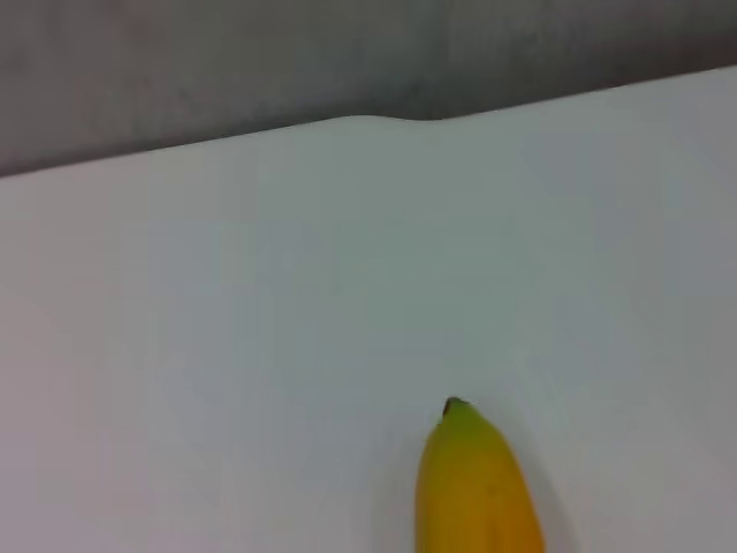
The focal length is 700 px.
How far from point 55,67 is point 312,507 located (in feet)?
0.957

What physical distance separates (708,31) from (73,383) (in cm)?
47.3

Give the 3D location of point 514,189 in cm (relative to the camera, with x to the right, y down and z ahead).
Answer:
(8.9, -5.2, 40.7)

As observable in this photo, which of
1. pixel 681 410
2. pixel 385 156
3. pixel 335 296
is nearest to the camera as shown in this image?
pixel 681 410

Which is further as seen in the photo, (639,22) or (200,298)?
(639,22)

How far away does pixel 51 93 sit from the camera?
1.386 feet

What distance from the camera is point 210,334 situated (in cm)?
36.2

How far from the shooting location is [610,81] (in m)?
0.515

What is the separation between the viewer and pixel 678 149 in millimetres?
416

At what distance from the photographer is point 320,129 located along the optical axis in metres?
0.451

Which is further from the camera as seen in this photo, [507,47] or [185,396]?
[507,47]

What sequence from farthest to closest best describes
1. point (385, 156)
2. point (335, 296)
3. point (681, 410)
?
point (385, 156) → point (335, 296) → point (681, 410)

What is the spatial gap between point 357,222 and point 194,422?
0.144 metres

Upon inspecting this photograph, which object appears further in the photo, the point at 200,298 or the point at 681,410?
the point at 200,298

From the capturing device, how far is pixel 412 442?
31.9cm

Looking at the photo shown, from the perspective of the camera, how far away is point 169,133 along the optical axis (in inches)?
18.07

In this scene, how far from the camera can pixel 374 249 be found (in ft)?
1.274

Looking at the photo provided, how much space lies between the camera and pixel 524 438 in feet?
1.042

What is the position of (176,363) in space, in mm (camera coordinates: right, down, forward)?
(-92, 42, 353)

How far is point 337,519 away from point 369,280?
128 millimetres

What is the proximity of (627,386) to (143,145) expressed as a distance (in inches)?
12.96

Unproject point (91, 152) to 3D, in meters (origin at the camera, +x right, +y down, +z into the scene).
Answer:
(-0.176, -0.083, 0.462)

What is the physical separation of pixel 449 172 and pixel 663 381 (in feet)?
0.556
